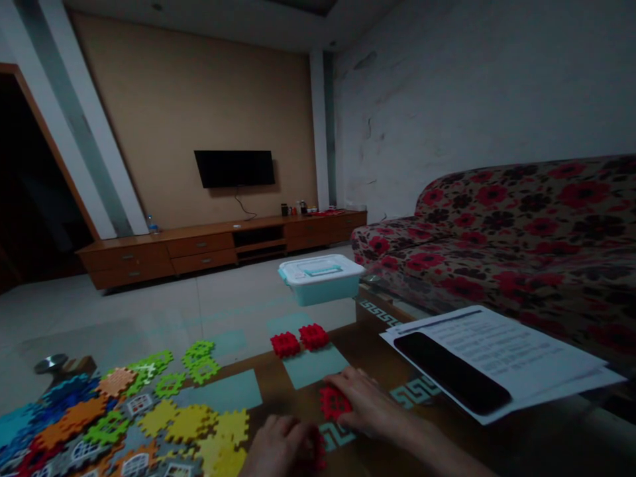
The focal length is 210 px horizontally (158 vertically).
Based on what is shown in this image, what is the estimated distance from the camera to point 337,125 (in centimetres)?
230.0

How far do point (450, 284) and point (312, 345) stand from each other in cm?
76.9

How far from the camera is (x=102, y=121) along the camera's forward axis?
122.2 cm

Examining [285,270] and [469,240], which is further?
[469,240]

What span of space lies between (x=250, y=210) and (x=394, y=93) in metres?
1.878

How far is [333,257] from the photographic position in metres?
0.789

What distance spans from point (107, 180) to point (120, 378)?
1854 millimetres

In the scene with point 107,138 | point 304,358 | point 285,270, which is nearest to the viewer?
point 304,358

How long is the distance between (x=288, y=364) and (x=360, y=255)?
42.98 inches

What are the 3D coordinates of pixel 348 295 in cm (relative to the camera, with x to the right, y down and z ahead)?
(9.0, 23.4, 67.9)

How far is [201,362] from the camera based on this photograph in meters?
0.433

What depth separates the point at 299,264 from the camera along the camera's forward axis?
2.369ft

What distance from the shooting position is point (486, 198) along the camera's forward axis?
140.8 centimetres

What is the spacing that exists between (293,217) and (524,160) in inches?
75.61

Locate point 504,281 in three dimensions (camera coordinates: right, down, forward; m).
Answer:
(0.687, 0.209, 0.904)

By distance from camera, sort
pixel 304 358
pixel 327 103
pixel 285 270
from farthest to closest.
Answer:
pixel 327 103 > pixel 285 270 > pixel 304 358

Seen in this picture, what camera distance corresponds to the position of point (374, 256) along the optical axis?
1321mm

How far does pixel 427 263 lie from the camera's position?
1099mm

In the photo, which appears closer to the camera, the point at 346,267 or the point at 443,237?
the point at 346,267

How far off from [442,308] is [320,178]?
7.037ft

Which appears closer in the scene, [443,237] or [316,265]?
[316,265]

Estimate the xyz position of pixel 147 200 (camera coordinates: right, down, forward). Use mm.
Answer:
(-1535, -456, 1680)

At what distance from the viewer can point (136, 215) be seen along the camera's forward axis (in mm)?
1619
